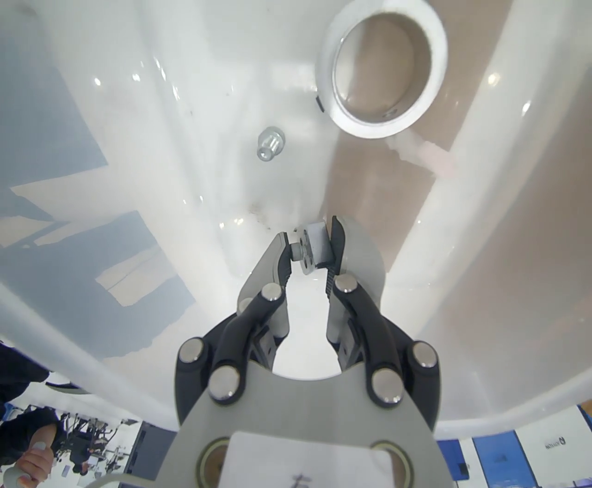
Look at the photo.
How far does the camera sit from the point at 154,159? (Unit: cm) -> around 12 centimetres
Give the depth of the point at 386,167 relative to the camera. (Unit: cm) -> around 12 centimetres
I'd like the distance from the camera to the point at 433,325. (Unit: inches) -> around 8 inches
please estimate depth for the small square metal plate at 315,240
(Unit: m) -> around 0.12 metres
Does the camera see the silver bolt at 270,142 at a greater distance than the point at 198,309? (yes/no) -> no
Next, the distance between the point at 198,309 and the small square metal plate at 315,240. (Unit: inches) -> around 6 inches
